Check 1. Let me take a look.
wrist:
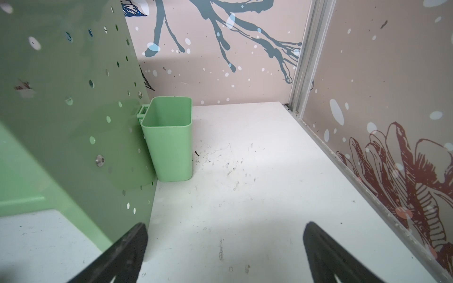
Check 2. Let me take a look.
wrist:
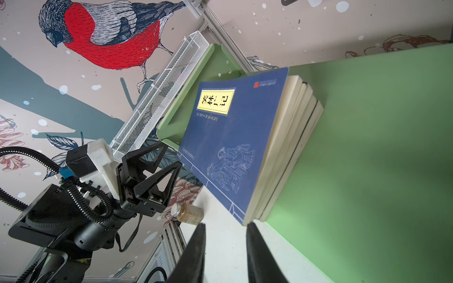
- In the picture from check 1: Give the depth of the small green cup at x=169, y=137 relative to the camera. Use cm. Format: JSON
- {"answer_cm": 19.9}
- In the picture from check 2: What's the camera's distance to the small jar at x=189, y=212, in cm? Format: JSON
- {"answer_cm": 57.5}
